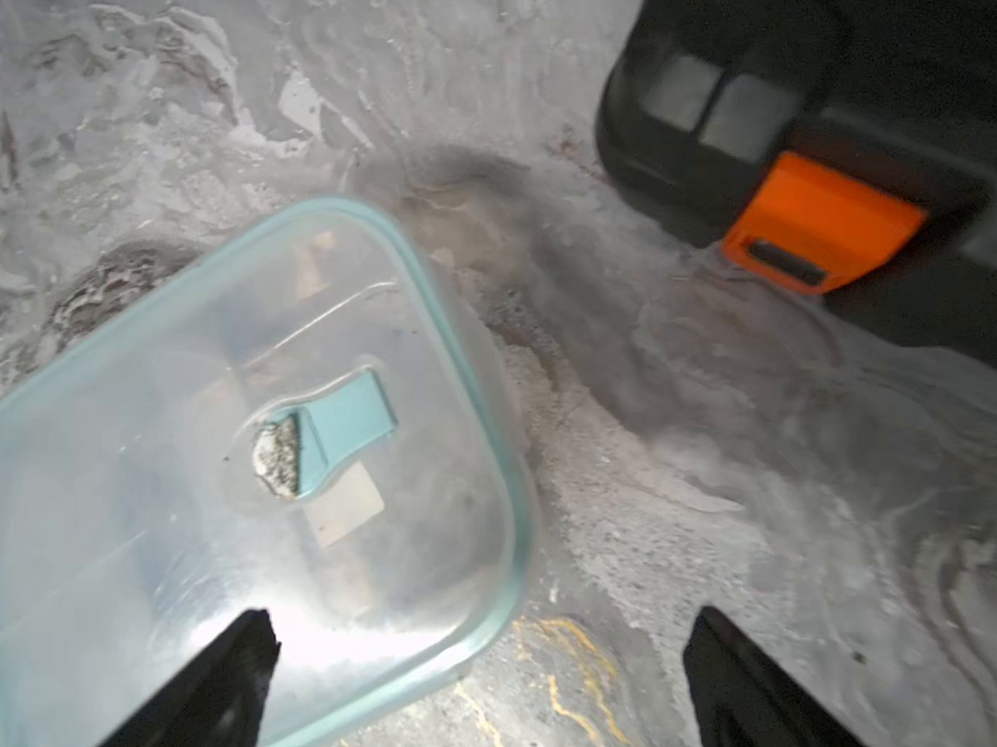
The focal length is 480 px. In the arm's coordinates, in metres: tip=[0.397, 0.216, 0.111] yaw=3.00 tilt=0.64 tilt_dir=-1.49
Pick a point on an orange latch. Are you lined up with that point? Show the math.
Orange latch: at (818, 232)
Where the gripper would land if lowered straight down: (509, 593)
Gap right in the picture ≈ 0.085 m
Gap up in the picture ≈ 0.091 m
Picture right, in the arm's axes = (cos(yaw), sin(yaw)) = (cos(3.00), sin(3.00)) = (-0.990, 0.141)
Picture up, in the arm's axes = (-sin(yaw), cos(yaw)) = (-0.141, -0.990)
Move = gap right * picture right + gap up * picture up = 0.085 * (-0.990, 0.141) + 0.091 * (-0.141, -0.990) = (-0.097, -0.078) m
Target = tip + move = (0.397, 0.216) + (-0.097, -0.078) = (0.300, 0.138) m
Distance to move = sqrt((-0.097)^2 + (-0.078)^2) = 0.124 m
Lined up (within 0.02 m)? 0.124 >= 0.02, so no
